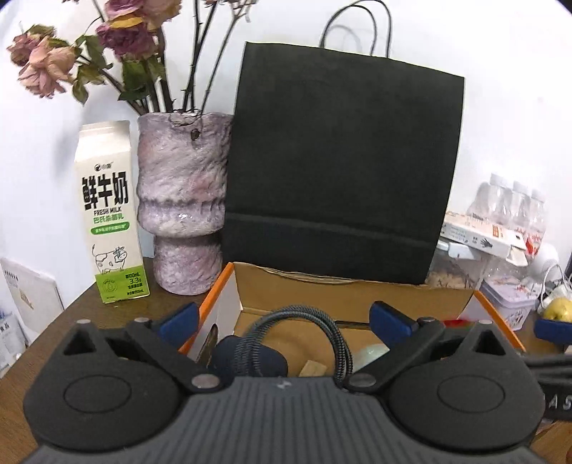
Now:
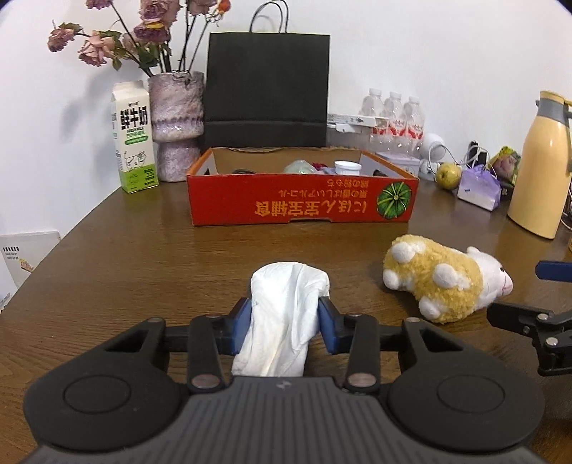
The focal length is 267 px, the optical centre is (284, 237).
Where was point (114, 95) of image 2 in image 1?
[80, 146]
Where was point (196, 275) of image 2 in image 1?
out of view
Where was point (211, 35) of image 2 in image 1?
[247, 45]
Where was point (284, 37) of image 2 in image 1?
[385, 67]
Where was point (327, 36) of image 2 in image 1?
[461, 80]
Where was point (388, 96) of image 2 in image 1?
[510, 187]
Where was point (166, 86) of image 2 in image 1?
[158, 138]
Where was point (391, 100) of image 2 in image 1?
[512, 193]
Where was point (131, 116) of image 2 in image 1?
[99, 188]
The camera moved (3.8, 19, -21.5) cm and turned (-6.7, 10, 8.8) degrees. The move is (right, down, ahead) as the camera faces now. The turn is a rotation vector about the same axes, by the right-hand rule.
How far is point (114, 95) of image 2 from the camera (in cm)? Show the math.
In image 1: (80, 146)
Lens distortion: too large to triangulate
Depth by eye: about 38.7 cm
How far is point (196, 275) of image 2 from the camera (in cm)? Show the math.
In image 1: out of view, so can't triangulate
Depth by eye: about 25.6 cm
